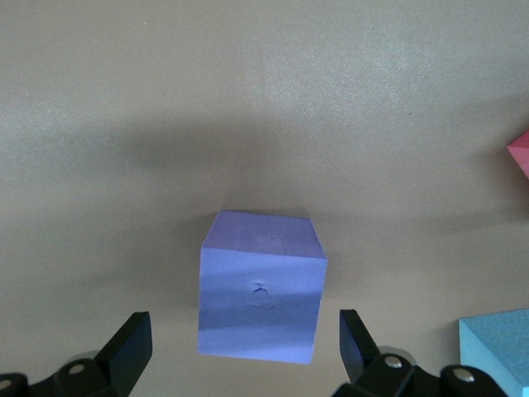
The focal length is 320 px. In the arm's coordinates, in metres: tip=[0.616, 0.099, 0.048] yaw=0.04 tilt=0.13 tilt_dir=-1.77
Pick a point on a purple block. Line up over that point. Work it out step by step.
Purple block: at (263, 285)
Spot straight below the gripper: (245, 316)
Offset right in the picture ≈ 0.009 m
Offset up in the picture ≈ 0.021 m
Picture right, in the arm's axes = (cos(yaw), sin(yaw)) = (cos(0.04), sin(0.04)) = (0.999, 0.040)
Picture up, in the arm's axes = (-sin(yaw), cos(yaw)) = (-0.040, 0.999)
Move = offset right · picture right + offset up · picture up = 0.009 · (0.999, 0.040) + 0.021 · (-0.040, 0.999) = (0.008, 0.021) m
Target = tip + move = (0.616, 0.099) + (0.008, 0.021) = (0.624, 0.120) m
Distance to move = √(0.008² + 0.021²) = 0.022 m
Already lined up (within 0.02 m)? 0.022 ≥ 0.02, so no
